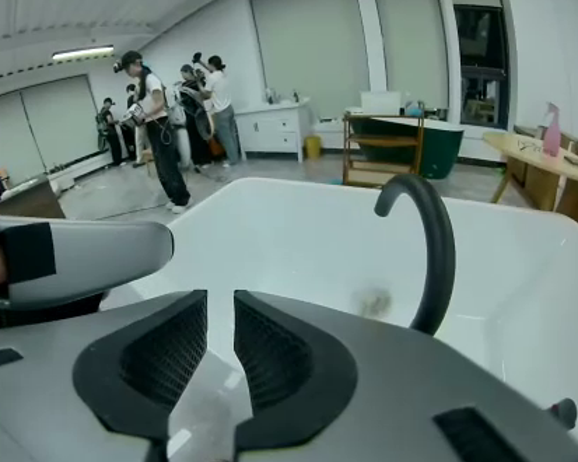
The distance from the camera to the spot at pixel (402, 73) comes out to 2.1 m.
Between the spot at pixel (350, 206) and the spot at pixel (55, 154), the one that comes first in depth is the spot at pixel (350, 206).
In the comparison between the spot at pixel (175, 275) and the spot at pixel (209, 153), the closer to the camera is the spot at pixel (175, 275).
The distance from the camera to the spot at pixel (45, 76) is 1.6 m.
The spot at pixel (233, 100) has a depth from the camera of 3.0 m.
